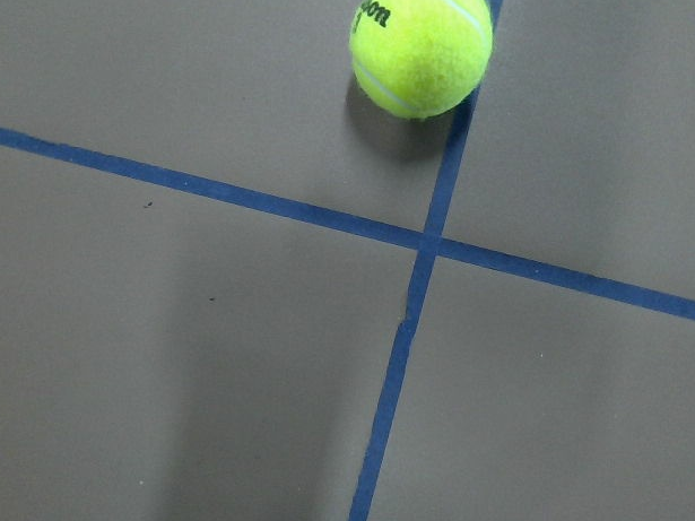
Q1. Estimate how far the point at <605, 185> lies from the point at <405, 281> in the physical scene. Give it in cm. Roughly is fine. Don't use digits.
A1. Twelve centimetres.

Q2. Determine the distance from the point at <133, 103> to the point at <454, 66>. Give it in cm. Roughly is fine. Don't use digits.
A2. Eighteen centimetres.

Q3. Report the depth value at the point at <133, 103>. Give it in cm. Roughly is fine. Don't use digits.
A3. Thirty centimetres.

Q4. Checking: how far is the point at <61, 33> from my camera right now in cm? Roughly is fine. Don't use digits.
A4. Thirty centimetres.

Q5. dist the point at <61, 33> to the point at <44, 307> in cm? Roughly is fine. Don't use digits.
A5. Sixteen centimetres.

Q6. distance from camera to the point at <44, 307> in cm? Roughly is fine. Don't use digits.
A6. Thirty centimetres.

